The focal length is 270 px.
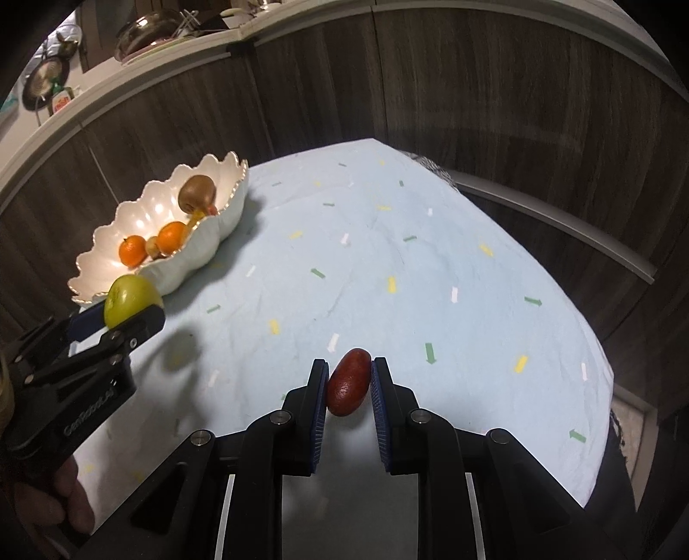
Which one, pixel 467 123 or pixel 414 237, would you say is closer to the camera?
pixel 414 237

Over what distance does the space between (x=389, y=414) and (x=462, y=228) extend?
21.2cm

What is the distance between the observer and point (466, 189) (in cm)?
42.4

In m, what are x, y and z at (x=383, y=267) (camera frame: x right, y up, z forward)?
(0.029, 0.025, 0.219)

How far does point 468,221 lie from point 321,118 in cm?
44.7

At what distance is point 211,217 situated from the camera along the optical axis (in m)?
0.21

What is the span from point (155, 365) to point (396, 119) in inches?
20.27

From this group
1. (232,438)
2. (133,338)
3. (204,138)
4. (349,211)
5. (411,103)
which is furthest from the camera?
(204,138)

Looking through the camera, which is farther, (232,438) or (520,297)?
(520,297)

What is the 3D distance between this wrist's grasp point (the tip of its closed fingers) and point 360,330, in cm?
5.8

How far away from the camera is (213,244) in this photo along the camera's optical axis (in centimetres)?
22.8

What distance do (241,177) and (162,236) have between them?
11.7cm

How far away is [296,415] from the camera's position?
7.7 cm

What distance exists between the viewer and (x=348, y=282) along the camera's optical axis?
0.708ft

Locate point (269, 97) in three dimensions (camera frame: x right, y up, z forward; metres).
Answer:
(-0.200, 0.510, 0.516)

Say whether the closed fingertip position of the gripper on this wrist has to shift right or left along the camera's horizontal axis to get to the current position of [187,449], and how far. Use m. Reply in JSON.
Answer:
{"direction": "left", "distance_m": 0.046}

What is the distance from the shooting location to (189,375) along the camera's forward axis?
0.18 m

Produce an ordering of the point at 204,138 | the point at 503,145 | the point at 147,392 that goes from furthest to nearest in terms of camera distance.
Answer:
the point at 204,138
the point at 503,145
the point at 147,392

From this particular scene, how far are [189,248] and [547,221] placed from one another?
1.680ft

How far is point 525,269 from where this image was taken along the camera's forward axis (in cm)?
19.0

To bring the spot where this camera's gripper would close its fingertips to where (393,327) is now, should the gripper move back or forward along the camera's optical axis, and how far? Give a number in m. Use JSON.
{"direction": "forward", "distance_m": 0.053}

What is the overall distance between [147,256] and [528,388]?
0.43m

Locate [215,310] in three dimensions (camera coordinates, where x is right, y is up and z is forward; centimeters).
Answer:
(-11.9, -1.2, 21.9)

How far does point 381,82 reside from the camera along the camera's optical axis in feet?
1.17

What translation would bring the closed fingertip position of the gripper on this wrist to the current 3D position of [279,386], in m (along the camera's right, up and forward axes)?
(-0.047, -0.023, 0.037)

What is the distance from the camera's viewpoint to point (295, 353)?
181mm

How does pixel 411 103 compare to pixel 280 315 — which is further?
pixel 411 103
